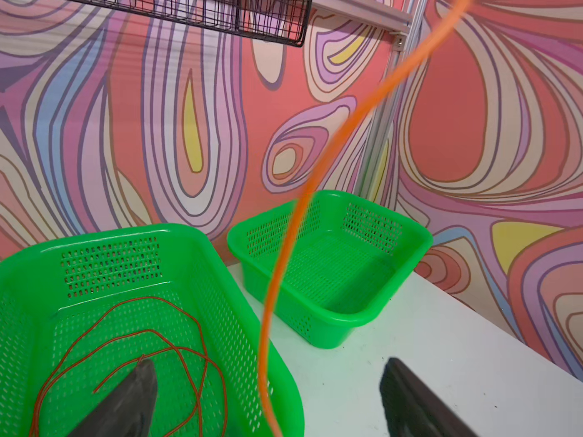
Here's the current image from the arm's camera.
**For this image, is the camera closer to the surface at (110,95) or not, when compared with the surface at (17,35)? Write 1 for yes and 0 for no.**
0

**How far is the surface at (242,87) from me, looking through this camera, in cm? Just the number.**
47.0

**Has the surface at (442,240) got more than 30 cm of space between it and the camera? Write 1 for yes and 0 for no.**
1

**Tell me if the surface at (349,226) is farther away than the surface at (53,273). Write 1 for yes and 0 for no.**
1

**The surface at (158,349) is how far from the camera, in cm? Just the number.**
36.6

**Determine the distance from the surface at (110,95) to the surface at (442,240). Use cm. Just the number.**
68.2

